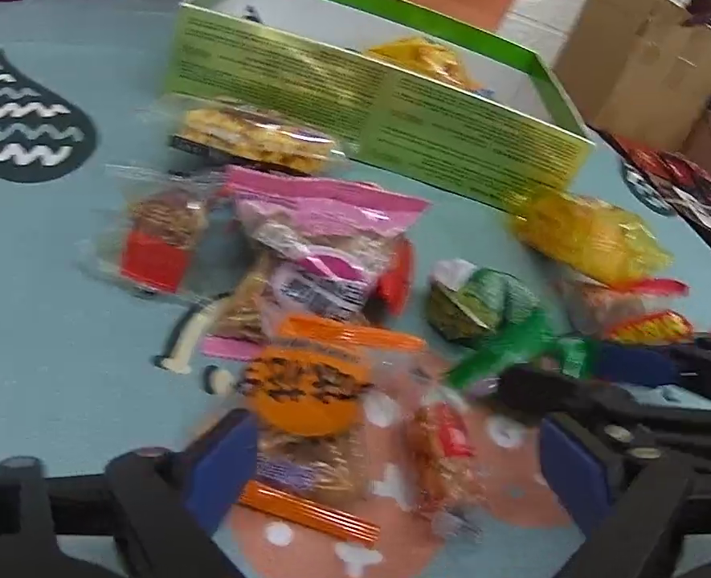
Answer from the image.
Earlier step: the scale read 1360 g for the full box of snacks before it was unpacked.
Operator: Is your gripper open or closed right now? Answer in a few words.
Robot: It is open.
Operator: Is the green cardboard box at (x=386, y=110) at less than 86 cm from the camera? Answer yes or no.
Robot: yes
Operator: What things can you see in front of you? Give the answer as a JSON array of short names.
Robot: ["green box", "pink snack bag", "orange snack bag", "yellow packet", "green packet", "small clear and red packets", "brown cardboard box"]
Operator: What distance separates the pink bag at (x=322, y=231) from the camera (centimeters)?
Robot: roughly 22.1 cm
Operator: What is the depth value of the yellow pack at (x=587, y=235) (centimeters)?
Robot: roughly 30.5 cm
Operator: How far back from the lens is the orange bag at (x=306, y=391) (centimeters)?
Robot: roughly 17.7 cm
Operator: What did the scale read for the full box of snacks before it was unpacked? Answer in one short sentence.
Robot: The scale read 1360 g.
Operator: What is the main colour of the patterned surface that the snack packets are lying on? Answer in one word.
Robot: Blue
